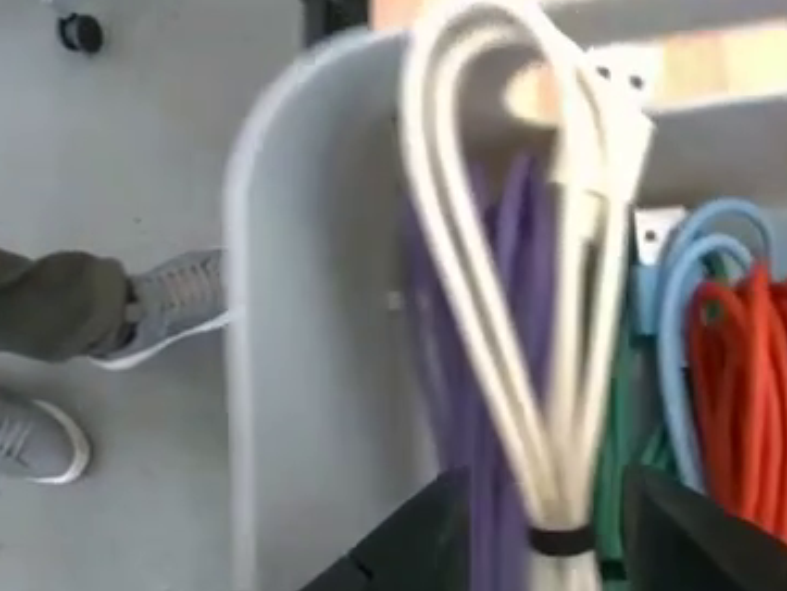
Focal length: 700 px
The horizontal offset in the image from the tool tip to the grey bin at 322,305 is 0.037 meters to the left.
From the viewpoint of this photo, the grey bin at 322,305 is 0.122 meters away.
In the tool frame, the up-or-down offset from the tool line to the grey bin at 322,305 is 0.024 meters up.
